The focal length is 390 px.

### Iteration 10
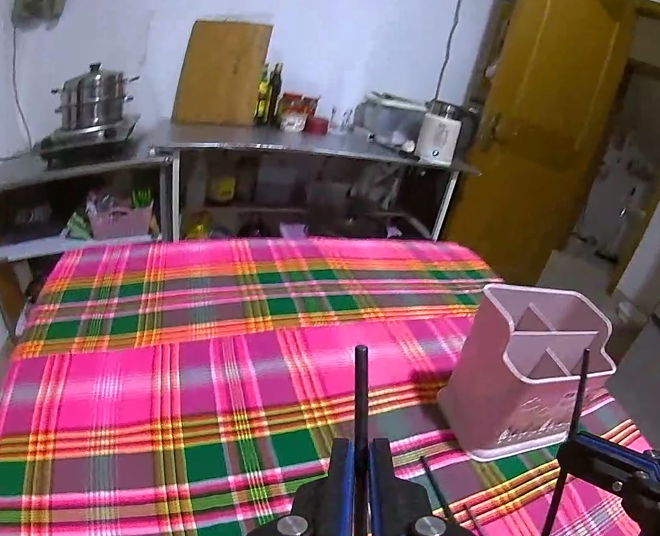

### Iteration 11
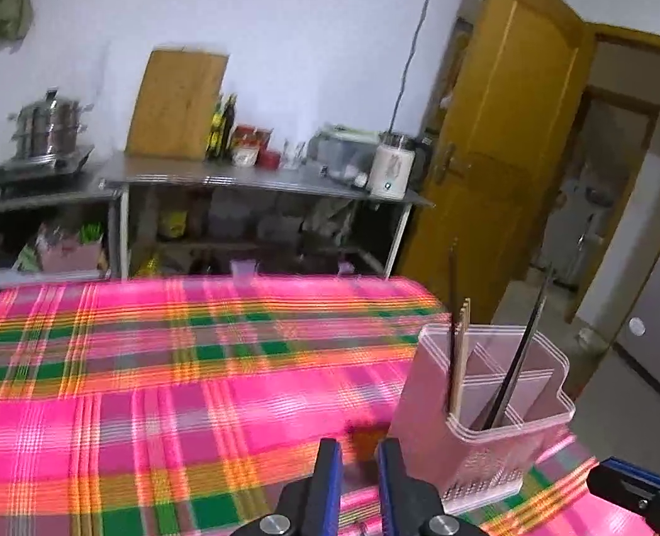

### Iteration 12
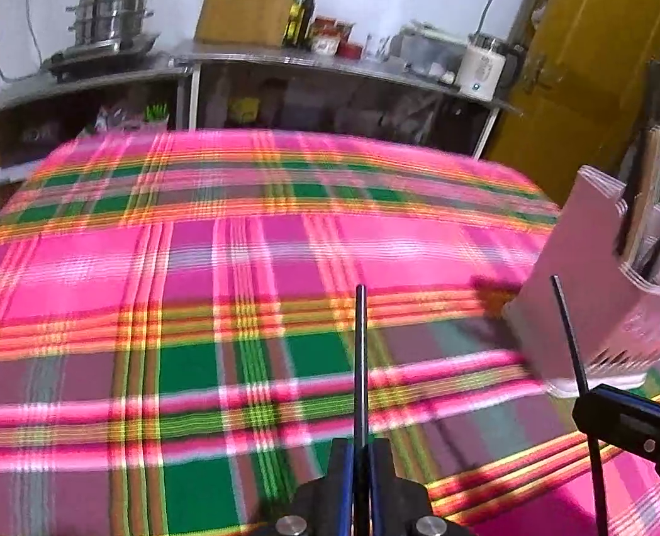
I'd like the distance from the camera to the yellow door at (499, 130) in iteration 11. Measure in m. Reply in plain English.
Looks like 1.575 metres.
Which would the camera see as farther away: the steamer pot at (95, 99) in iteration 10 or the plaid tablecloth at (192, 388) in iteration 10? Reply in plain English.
It would be the steamer pot.
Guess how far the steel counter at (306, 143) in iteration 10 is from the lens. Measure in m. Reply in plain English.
1.304 metres.
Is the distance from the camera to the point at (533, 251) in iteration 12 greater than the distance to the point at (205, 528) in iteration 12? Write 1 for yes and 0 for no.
1
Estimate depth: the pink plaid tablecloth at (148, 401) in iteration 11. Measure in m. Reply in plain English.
About 0.345 metres.
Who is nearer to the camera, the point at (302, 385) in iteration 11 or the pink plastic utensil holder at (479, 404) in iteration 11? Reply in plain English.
The pink plastic utensil holder at (479, 404) in iteration 11 is closest.
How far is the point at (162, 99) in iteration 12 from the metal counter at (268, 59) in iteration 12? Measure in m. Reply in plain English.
That's roughly 0.331 metres.
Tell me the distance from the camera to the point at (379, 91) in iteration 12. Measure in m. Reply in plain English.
The depth is 1.478 metres.
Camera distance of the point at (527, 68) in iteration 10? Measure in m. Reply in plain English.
Maybe 1.346 metres.
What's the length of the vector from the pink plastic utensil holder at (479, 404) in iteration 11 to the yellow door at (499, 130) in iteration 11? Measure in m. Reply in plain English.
Looks like 1.616 metres.
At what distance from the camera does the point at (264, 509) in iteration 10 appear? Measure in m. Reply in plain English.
Estimated at 0.255 metres.
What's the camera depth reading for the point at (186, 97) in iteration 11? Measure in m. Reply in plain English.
1.344 metres, roughly.
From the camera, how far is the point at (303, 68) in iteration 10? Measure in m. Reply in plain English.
Around 1.494 metres.
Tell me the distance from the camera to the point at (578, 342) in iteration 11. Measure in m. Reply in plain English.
Maybe 2.426 metres.
